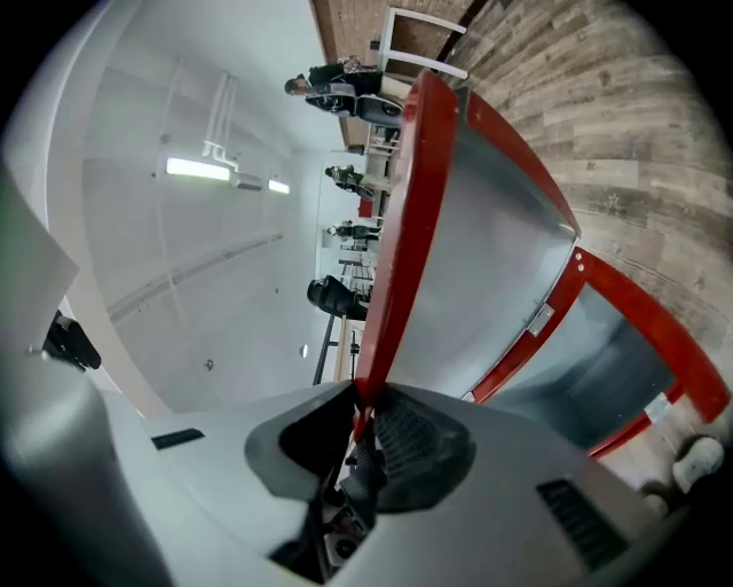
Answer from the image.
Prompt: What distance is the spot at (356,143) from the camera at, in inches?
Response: 148.2 inches

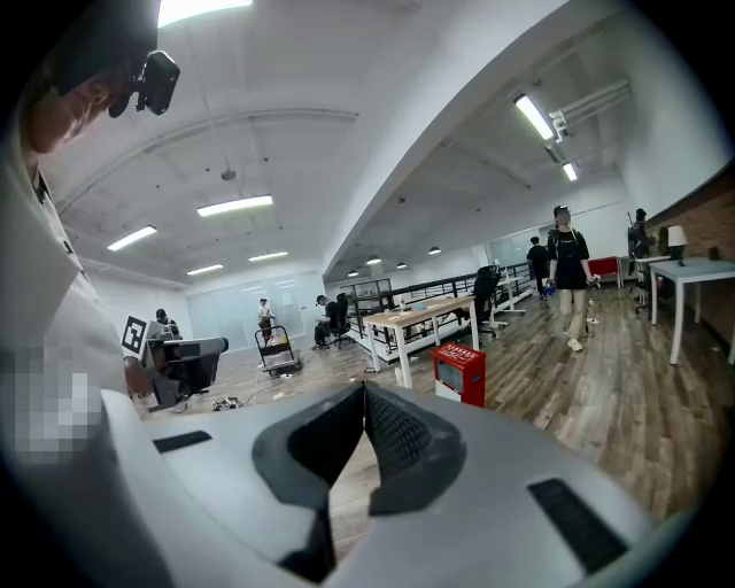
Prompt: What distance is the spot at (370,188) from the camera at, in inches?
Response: 75.5 inches

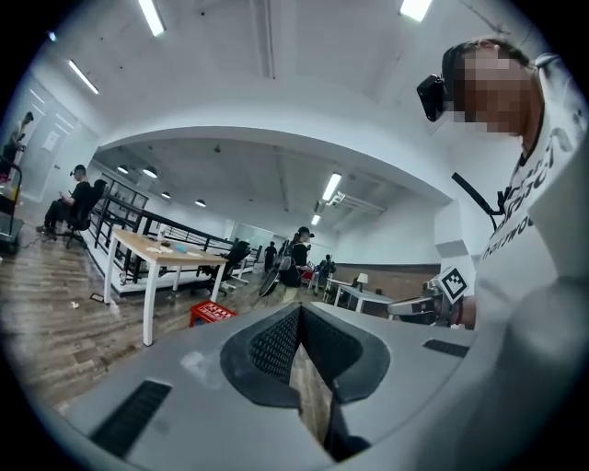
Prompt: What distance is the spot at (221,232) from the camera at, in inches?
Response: 199.7 inches

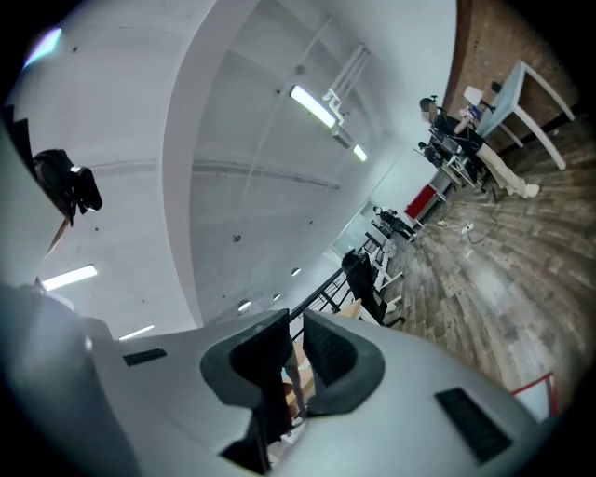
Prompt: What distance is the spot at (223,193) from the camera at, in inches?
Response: 96.3 inches

